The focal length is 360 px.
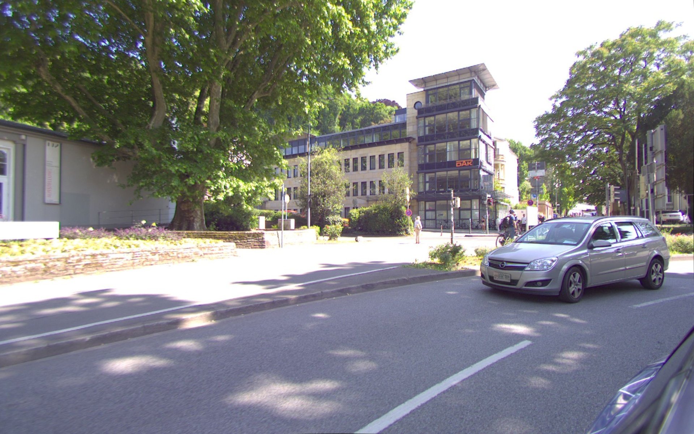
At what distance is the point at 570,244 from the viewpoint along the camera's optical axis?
662 cm

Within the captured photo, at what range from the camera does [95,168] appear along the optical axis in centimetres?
2074

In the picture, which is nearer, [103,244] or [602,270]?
[602,270]

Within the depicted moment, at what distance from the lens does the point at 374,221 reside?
3282 cm

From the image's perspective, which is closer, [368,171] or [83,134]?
[83,134]

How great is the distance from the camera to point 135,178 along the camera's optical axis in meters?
18.6

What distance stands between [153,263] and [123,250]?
2.95 feet

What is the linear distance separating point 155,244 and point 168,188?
7.86m

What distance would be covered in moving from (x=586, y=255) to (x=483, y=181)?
139 ft

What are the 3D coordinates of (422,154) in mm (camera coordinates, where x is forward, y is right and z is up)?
(43903, 9732, 6804)

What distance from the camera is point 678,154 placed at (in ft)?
111

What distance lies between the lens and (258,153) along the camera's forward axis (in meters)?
22.6

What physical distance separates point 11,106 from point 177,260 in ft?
45.6

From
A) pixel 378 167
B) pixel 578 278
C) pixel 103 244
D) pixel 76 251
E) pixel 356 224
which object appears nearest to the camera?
pixel 578 278

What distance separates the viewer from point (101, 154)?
18.8 m

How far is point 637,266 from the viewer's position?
7.03m

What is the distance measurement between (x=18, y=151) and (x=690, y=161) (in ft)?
154

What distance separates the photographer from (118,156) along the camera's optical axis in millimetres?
20557

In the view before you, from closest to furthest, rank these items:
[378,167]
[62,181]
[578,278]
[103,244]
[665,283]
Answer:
[578,278] < [665,283] < [103,244] < [62,181] < [378,167]

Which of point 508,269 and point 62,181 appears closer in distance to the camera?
point 508,269

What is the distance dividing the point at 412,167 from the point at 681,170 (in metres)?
25.5

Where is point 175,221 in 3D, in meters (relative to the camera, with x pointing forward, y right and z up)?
(21.04, -9.78, -0.51)

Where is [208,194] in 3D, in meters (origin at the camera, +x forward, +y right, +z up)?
(19.75, -7.38, 0.96)
